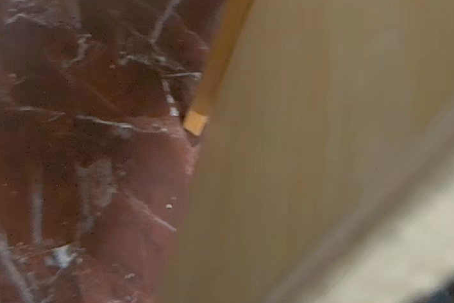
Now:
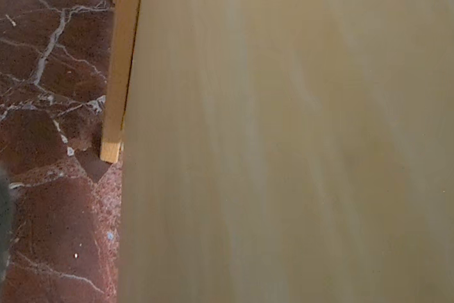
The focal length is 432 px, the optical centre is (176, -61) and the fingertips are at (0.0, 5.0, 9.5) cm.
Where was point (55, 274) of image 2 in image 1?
[150, 215]
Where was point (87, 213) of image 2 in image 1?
[182, 172]
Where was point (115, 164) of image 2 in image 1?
[196, 134]
